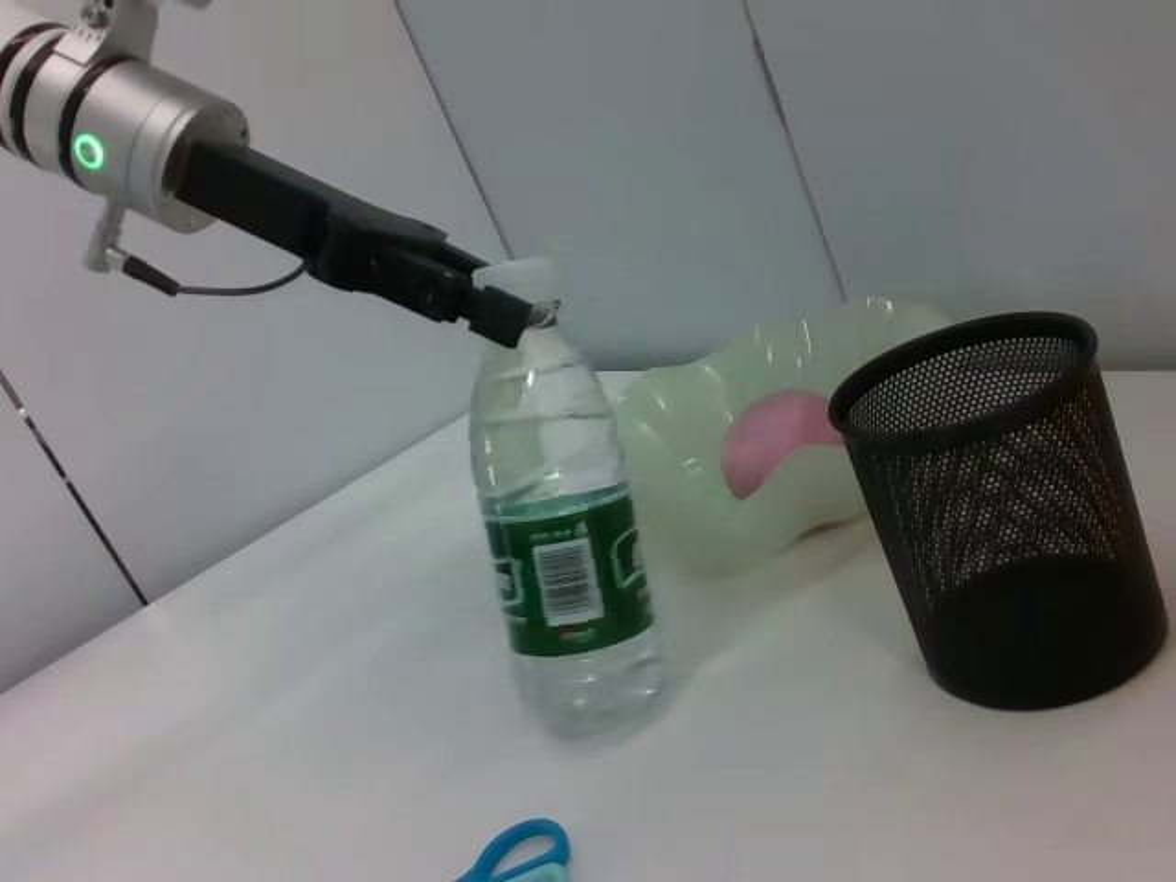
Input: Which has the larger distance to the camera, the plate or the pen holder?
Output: The more distant is the plate.
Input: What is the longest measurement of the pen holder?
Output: 0.130 m.
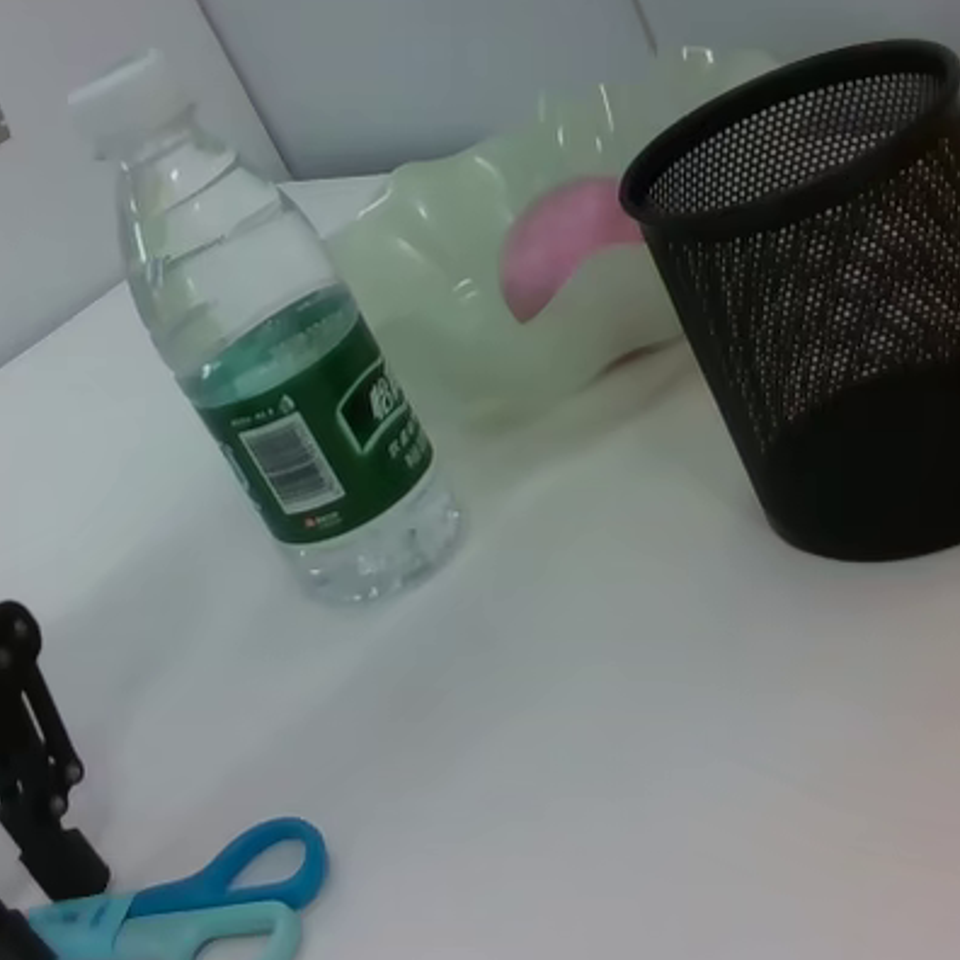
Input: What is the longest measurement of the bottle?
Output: 0.178 m.
